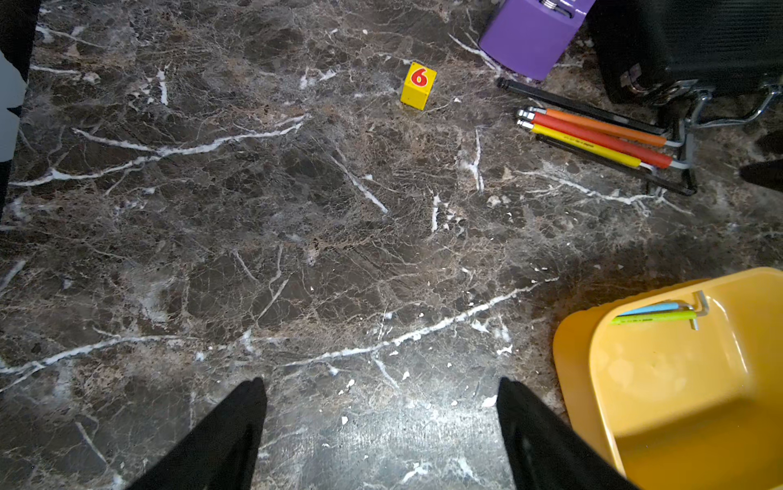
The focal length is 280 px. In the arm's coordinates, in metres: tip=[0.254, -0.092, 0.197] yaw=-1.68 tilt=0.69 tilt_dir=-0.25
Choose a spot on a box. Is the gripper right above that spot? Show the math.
Box: pixel (665, 376)
Spot straight below the gripper: (365, 333)
Gap right in the picture ≈ 0.321 m
Gap up in the picture ≈ -0.046 m
Picture right, in the arm's axes = (cos(yaw), sin(yaw)) = (cos(-1.68), sin(-1.68)) = (-0.109, -0.994)
Picture up, in the arm's axes = (-sin(yaw), cos(yaw)) = (0.994, -0.109)
Move = gap right * picture right + gap up * picture up = 0.321 * (-0.109, -0.994) + (-0.046) * (0.994, -0.109) = (-0.081, -0.314) m
Goal = tip + move = (0.254, -0.092) + (-0.081, -0.314) = (0.173, -0.406) m
Length of the move = sqrt((-0.081)^2 + (-0.314)^2) = 0.324 m
Lined up (within 0.02 m)? 0.324 >= 0.02, so no
